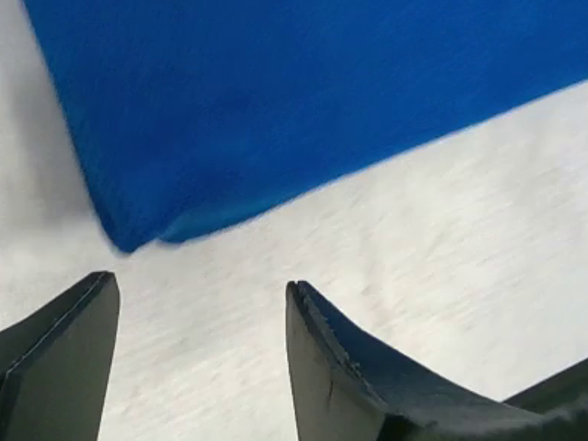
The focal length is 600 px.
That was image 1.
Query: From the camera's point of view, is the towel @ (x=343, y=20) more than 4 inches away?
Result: yes
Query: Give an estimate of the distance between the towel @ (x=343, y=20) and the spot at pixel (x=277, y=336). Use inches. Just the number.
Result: 5.0
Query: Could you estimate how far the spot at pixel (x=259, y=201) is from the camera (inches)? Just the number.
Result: 8.1
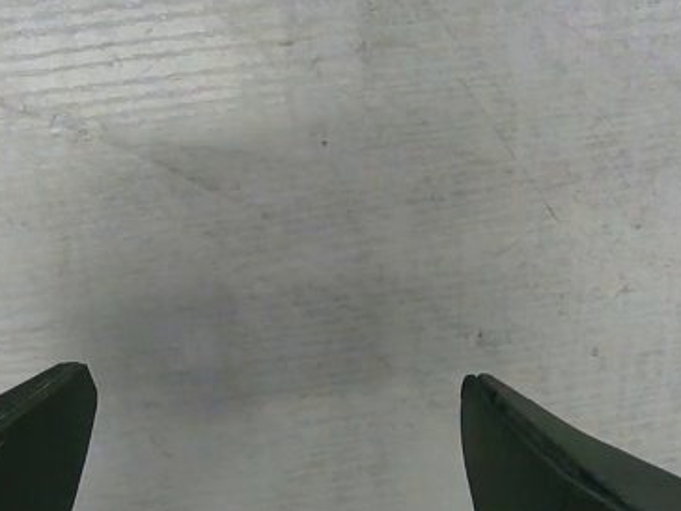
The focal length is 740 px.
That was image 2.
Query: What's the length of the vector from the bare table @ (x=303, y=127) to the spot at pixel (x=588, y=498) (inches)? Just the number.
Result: 5.2
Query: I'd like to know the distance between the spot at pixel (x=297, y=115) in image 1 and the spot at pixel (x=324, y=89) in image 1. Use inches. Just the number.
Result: 0.5
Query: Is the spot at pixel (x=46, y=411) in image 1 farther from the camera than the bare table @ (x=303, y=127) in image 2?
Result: no
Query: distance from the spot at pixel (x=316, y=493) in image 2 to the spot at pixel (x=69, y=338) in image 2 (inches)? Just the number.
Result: 3.3
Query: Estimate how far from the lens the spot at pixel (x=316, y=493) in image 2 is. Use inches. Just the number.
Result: 8.3
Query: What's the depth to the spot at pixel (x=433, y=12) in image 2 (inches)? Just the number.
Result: 7.7
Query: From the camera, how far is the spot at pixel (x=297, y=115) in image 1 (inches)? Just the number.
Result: 7.8
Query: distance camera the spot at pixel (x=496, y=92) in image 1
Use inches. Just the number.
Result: 9.1
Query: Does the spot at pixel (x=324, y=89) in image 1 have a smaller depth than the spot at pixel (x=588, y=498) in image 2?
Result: no
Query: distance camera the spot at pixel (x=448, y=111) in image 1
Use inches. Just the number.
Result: 8.9
